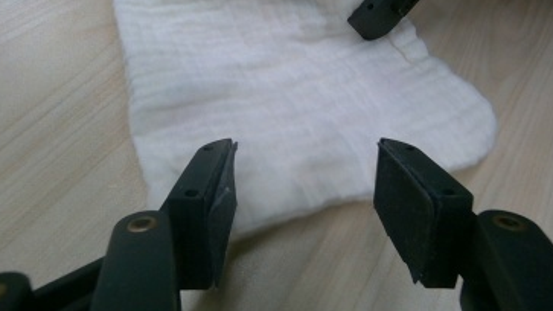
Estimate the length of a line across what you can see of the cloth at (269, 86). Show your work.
Physical size: about 15.6 cm
Edge pixels: (130, 105), (446, 64)
Apparent size = sqrt((446 - 130)^2 + (105 - 64)^2) = 319 px
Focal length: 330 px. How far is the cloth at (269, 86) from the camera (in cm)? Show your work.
Depth = focal length * physical size / apparent size = 330 * 15.6 / 319 = 16.1 cm
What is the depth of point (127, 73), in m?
0.14
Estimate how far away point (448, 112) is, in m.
0.16
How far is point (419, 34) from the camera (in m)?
0.18
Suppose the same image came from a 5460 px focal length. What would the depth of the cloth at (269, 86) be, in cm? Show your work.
Depth = focal length * physical size / apparent size = 5460 * 15.6 / 319 = 267.0 cm
